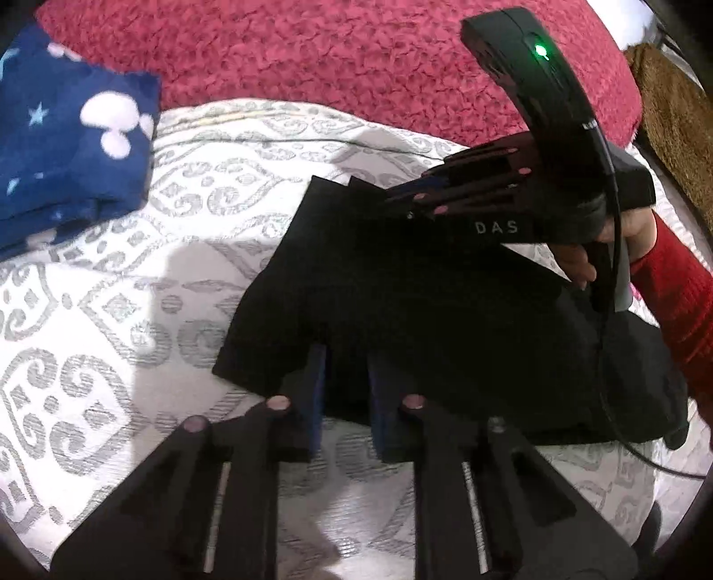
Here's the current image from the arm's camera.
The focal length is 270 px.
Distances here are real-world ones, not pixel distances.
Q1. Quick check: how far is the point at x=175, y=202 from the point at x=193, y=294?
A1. 8.7 centimeters

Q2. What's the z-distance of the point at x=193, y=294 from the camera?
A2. 14.2 centimeters

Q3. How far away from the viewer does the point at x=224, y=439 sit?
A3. 6.9 centimeters

